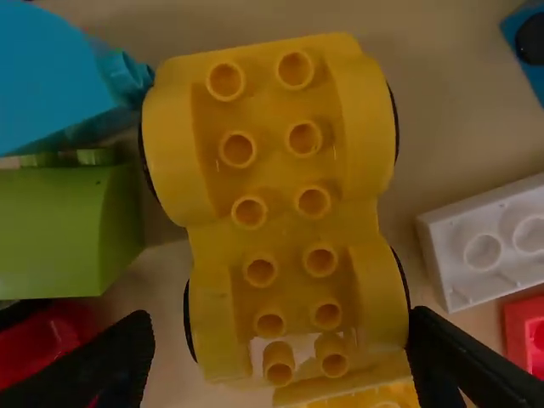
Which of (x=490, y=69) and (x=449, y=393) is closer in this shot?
(x=449, y=393)

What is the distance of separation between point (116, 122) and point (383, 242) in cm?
7.8

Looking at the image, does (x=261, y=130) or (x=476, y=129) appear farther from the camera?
(x=476, y=129)

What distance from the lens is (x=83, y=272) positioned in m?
0.079

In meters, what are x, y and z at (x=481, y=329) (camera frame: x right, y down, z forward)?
(0.076, 0.046, 0.123)

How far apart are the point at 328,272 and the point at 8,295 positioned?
0.077 m

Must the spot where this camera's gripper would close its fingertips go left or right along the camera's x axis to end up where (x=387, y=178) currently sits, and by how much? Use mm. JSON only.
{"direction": "right", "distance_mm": 25}

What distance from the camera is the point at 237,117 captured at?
79 mm

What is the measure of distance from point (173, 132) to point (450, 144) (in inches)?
3.42

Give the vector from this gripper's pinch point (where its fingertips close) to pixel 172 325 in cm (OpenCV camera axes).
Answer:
(-3.8, 0.7, 2.2)

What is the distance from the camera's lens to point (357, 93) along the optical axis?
7.3cm

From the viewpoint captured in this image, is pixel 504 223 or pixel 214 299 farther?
pixel 504 223

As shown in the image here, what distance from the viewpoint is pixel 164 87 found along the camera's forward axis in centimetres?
7.6

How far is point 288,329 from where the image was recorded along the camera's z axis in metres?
0.089

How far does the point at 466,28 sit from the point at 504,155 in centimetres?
4.2

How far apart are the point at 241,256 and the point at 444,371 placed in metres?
0.055

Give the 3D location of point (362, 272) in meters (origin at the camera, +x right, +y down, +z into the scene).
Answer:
(0.021, 0.017, 0.085)

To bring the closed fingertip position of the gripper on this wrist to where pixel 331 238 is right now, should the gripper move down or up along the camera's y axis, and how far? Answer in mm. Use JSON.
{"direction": "up", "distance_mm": 26}

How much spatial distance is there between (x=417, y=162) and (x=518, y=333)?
0.070m

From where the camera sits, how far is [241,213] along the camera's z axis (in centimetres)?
8.2

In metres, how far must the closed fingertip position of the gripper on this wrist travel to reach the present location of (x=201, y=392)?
0.054

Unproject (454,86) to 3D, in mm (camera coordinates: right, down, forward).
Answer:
(55, -38, 104)

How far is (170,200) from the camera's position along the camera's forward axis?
76 millimetres

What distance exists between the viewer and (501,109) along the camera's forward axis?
10.6 cm

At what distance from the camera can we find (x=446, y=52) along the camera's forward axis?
102 mm
